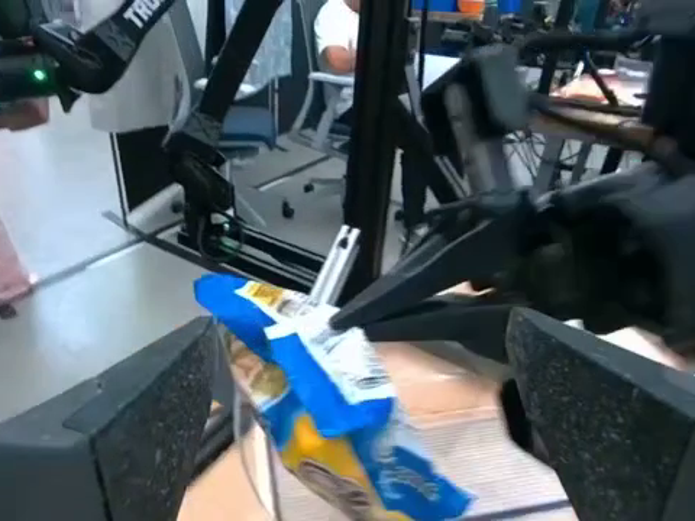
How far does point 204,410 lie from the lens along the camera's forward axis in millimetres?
95

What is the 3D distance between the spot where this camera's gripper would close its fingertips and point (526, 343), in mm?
36

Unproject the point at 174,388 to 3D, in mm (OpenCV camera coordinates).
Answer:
(-30, 22, 80)

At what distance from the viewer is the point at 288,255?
0.607m

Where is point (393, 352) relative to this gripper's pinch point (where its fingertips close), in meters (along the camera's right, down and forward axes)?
(0.043, 0.075, 0.373)

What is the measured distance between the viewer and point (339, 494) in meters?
0.171

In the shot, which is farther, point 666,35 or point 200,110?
point 200,110

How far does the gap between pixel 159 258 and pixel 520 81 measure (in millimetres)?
2102

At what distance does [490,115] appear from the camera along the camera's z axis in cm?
19.2

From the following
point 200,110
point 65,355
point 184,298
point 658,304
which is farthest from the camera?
point 184,298

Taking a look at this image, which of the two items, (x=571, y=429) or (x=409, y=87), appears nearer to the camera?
(x=571, y=429)

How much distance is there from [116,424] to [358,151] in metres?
0.386

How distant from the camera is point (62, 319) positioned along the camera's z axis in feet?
5.388

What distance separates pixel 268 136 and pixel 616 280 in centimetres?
236.1

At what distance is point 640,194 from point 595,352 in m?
0.125

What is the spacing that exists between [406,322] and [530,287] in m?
0.053

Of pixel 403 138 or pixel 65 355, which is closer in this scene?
pixel 403 138

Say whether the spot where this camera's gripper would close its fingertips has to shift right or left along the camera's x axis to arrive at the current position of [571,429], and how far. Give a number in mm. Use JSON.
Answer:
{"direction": "right", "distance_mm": 37}

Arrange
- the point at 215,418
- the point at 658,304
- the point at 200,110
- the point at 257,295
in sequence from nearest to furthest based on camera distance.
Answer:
the point at 658,304 → the point at 257,295 → the point at 215,418 → the point at 200,110

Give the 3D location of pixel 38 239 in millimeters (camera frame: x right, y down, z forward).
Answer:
(-1419, -96, 2054)

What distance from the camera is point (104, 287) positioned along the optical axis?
1839 mm

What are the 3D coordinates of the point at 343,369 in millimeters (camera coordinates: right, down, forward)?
(-2, 40, 173)

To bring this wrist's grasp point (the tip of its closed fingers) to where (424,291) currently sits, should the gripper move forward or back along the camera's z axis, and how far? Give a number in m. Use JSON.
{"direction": "forward", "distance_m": 0.085}

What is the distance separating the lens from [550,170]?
141.9 centimetres

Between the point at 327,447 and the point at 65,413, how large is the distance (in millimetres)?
112

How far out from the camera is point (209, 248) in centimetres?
60.4

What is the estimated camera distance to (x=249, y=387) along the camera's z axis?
0.181 metres
